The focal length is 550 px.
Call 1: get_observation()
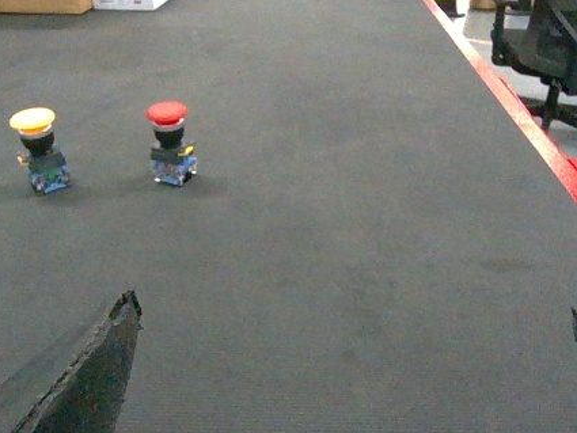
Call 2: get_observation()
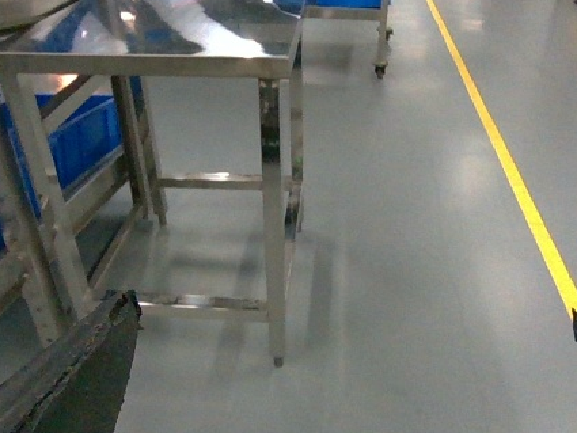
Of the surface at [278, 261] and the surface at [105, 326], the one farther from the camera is the surface at [278, 261].
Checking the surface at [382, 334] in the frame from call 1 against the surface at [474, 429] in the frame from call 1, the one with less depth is the surface at [474, 429] in the frame from call 1.
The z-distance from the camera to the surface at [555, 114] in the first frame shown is 232.6 centimeters.
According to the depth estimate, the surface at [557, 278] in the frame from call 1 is 43.5 centimeters from the camera.
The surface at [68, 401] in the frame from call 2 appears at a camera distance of 7.6 centimeters.
